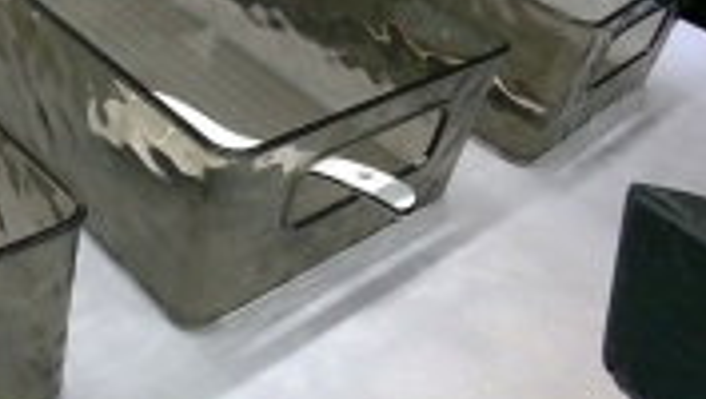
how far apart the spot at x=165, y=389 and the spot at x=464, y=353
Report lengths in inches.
About 4.3 inches
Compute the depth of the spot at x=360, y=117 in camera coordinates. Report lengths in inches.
About 11.1 inches
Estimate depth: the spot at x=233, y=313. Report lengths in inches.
About 11.9 inches
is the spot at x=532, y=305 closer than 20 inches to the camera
Yes
